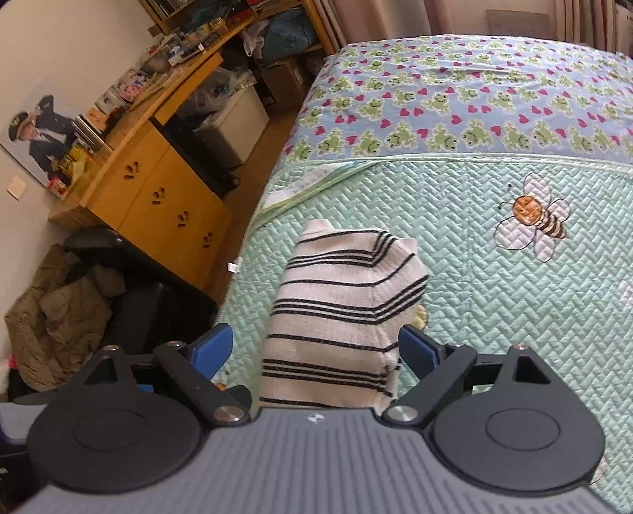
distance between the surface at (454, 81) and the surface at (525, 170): 38.3 cm
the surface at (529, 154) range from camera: 45.4 cm
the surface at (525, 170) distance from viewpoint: 44.1 cm
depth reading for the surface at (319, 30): 133.2 cm
